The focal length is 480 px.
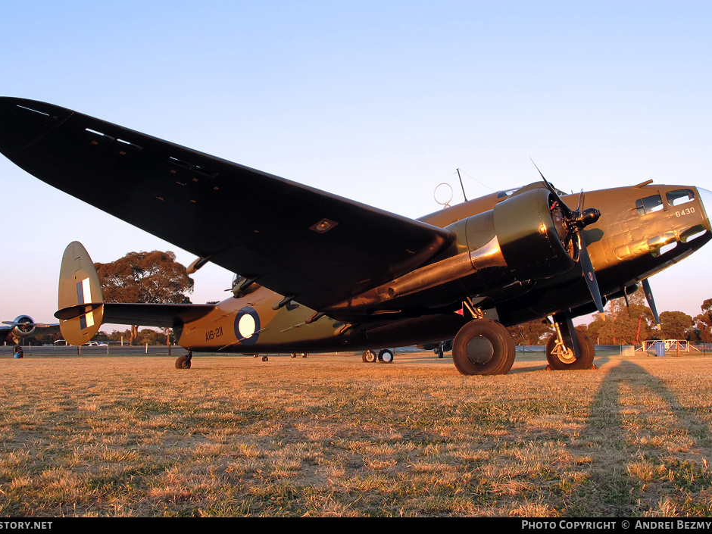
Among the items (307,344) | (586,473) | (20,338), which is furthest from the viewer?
(20,338)

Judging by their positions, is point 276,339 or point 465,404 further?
point 276,339

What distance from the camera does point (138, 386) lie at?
8.05m

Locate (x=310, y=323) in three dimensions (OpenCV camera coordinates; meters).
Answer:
(-1.09, 1.37, 11.56)

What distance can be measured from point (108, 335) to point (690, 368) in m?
77.1

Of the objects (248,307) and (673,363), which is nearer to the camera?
(248,307)

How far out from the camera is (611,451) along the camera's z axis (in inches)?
118

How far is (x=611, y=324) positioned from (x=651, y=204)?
5346cm

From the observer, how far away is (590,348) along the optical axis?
38.7 feet

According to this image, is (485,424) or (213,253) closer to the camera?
(485,424)

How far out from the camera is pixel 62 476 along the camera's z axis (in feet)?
8.13

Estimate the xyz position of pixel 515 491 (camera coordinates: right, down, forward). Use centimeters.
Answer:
(74, 104, 224)

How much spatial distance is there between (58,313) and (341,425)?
9.80 metres

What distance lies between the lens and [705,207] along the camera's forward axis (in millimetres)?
8621

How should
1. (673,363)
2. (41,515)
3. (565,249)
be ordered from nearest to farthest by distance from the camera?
1. (41,515)
2. (565,249)
3. (673,363)

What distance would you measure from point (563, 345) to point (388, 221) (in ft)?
21.9

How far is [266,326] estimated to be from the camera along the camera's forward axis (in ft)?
41.9

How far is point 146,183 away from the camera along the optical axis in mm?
6312

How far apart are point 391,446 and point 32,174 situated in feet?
18.2

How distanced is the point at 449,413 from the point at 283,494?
268 centimetres

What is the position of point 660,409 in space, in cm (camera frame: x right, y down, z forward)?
(295, 138, 470)

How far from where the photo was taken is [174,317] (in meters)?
14.1

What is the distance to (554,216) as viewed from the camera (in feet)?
25.0
